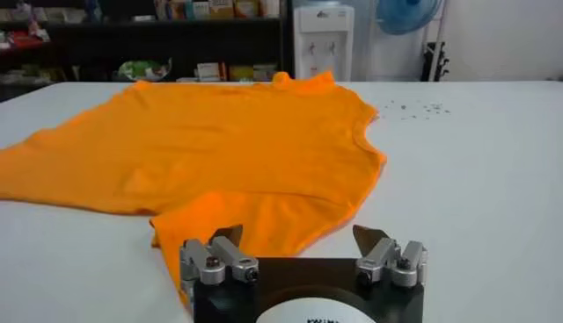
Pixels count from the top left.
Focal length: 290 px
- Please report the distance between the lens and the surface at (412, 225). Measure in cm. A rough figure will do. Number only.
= 27
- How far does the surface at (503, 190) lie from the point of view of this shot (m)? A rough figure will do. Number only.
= 0.31
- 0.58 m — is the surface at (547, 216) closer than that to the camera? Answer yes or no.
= Yes.
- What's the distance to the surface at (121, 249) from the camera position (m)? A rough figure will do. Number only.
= 0.26
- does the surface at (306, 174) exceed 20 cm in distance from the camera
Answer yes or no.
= Yes.
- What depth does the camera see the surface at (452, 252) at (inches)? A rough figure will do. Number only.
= 10
